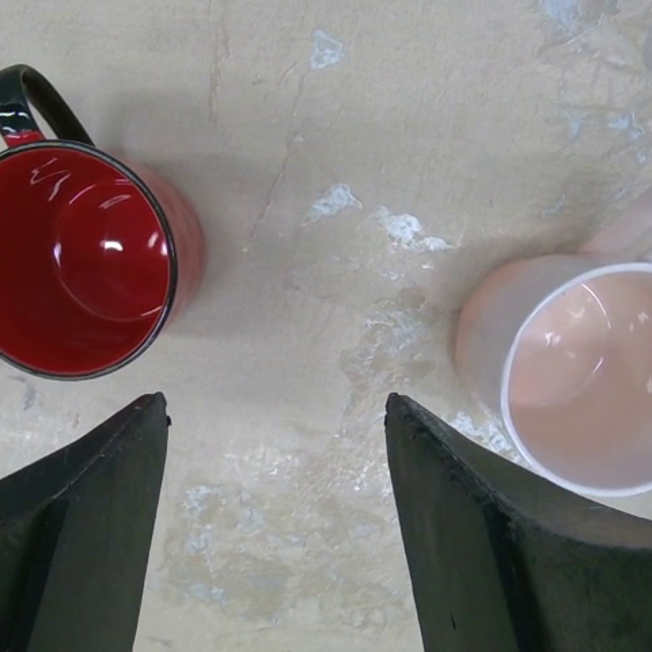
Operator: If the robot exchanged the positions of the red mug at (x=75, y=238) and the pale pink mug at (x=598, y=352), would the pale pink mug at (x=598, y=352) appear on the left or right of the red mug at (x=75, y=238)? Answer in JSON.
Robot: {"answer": "left"}
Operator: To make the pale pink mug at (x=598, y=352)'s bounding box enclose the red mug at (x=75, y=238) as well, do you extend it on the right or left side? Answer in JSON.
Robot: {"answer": "left"}
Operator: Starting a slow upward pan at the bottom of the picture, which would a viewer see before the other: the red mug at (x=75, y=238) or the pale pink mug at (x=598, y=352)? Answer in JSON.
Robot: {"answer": "the pale pink mug"}
